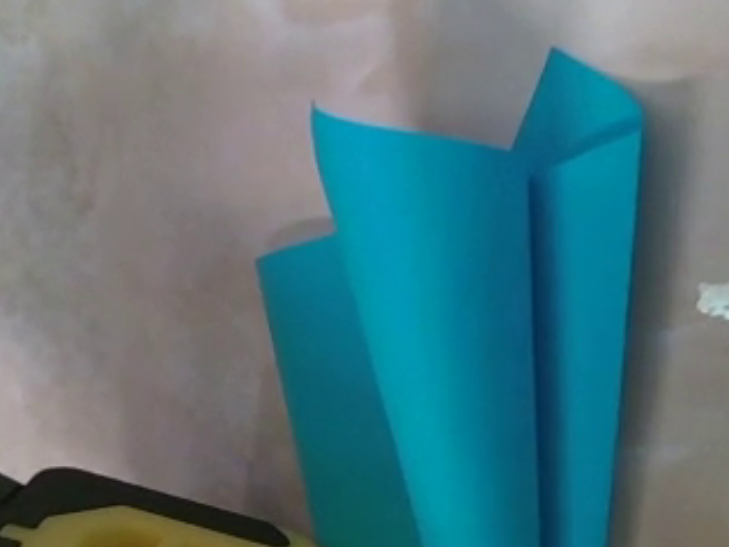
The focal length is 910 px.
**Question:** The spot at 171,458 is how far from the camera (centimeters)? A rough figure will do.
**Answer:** 18 centimeters

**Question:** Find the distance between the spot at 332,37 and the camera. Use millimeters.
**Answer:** 133 millimeters

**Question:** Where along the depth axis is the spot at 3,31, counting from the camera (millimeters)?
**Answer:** 221 millimeters

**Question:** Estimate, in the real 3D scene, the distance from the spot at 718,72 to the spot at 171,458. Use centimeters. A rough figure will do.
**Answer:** 13 centimeters

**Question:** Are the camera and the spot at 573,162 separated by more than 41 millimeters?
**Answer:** Yes

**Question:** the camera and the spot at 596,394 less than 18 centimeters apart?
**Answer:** Yes

